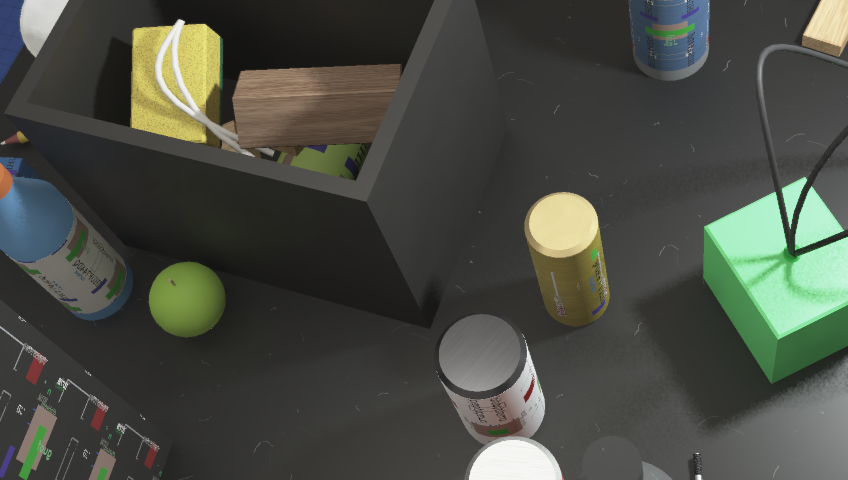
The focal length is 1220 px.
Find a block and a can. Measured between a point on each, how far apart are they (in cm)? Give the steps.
Block: at (313, 105), depth ≈ 92.7 cm
Can: at (490, 376), depth ≈ 84.6 cm
Difference across the image ≈ 23.5 cm
Depth difference = 92.7 - 84.6 = 8.1 cm
Distance = sqrt(difference across the image^2 + depth difference^2) = sqrt(23.5^2 + 8.1^2) = 24.9 cm
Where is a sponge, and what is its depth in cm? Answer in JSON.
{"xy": [195, 78], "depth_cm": 96.0}
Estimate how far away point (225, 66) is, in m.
1.141
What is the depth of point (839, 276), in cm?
85.9
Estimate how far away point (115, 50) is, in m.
1.001
